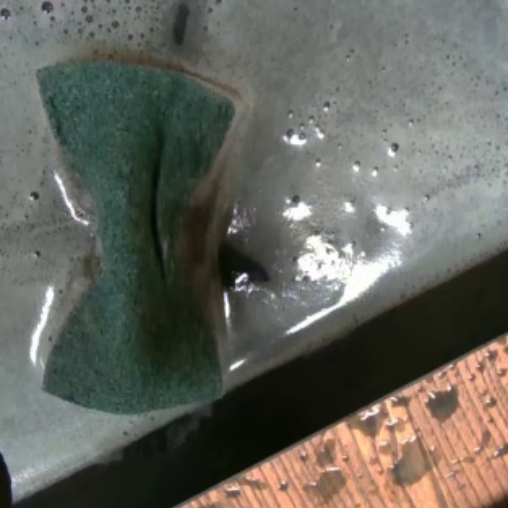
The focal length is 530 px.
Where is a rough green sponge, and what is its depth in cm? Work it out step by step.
Location: (138, 119)
Endpoints: (135, 65), (135, 411)
Size in pixels = 411 − 65 = 346 px
Physical size ≈ 8.9 cm
Distance from the camera = focal length × physical size / size in pixels = 530 × 8.9 / 346 = 13.6 cm
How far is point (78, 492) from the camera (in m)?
0.165
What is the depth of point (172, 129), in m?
0.128
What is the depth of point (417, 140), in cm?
16.8
